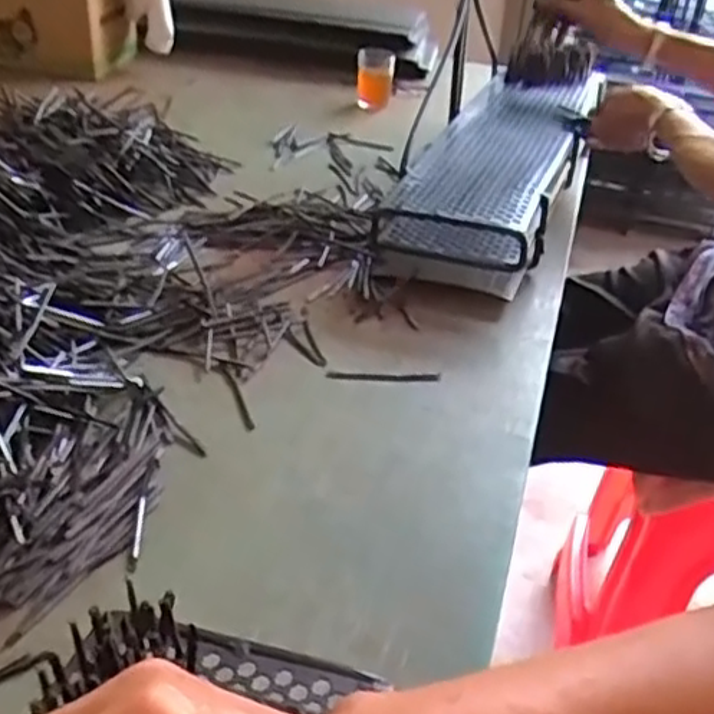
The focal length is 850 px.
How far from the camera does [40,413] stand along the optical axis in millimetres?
626

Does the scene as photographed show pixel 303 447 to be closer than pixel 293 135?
Yes

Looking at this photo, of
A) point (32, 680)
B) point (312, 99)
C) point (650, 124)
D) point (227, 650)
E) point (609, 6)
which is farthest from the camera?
point (312, 99)

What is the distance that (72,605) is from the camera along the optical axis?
500 mm

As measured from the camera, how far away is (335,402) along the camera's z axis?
0.685 metres

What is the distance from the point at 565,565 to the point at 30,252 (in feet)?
3.060

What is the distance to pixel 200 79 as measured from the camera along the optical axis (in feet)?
4.512

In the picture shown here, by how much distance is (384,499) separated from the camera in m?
0.582

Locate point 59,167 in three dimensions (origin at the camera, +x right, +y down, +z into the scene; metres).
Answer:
(-0.308, -0.197, 0.884)

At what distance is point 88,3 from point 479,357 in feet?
3.117

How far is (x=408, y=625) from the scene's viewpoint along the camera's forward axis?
1.611ft

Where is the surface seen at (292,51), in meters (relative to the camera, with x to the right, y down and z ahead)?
(-0.112, -0.530, 1.474)

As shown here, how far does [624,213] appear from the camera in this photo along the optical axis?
2.603 metres

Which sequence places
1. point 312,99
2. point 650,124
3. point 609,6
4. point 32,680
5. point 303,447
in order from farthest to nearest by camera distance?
1. point 312,99
2. point 609,6
3. point 650,124
4. point 303,447
5. point 32,680

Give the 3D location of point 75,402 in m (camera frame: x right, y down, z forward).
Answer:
(-0.210, 0.034, 0.633)

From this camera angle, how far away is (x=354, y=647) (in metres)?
0.481

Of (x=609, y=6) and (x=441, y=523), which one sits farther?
(x=609, y=6)

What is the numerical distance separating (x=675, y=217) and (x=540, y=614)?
5.478 ft

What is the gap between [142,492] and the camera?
57.5cm

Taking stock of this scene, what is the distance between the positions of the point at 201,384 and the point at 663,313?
0.537 meters

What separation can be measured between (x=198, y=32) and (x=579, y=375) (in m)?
0.993

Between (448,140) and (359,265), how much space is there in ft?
0.843

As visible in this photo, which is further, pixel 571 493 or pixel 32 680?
pixel 571 493
